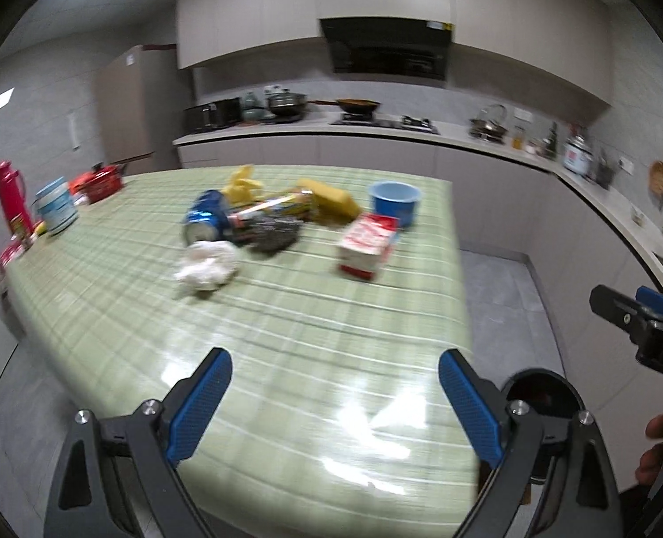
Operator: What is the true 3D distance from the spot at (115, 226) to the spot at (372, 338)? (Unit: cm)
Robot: 60.6 centimeters
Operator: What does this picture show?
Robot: A robot gripper with blue pads faces a cloth-covered table holding a small cluster of assorted items, in a kitchen with a curved grey counter.
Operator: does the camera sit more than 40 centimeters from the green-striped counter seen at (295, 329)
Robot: no
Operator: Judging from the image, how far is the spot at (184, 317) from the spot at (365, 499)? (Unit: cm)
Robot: 24.8 centimeters
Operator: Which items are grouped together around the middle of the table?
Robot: A blue can, a crumpled white item, yellow items, a dark crumpled item, a blue cup and a red-and-white box
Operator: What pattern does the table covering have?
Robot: Pale green with white crossing lines
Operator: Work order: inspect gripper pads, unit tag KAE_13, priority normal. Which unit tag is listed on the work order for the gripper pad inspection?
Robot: The unit tag listed is KAE_13.
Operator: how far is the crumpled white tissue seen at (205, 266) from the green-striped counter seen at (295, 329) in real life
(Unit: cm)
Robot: 13.2 centimeters
